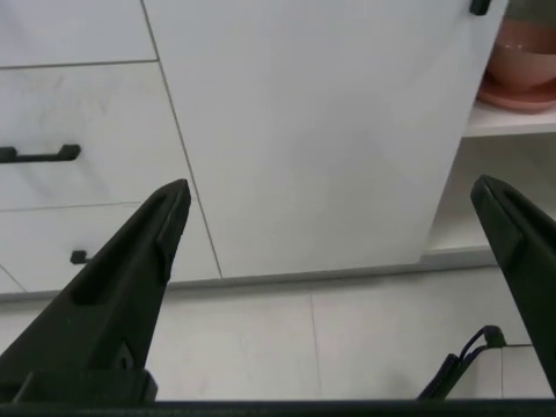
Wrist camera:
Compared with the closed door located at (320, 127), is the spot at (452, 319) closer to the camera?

No.

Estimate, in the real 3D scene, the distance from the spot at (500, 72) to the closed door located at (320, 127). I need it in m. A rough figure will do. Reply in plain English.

0.32 meters or so.

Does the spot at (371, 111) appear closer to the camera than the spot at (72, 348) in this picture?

No.

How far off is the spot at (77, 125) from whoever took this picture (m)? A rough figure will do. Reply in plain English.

About 0.49 meters from the camera.

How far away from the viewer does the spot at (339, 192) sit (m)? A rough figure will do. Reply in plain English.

Looks like 0.58 meters.

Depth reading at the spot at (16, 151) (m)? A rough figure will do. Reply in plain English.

Its depth is about 0.51 meters.

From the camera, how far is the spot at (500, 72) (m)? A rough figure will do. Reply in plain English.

It's roughly 0.57 meters from the lens.

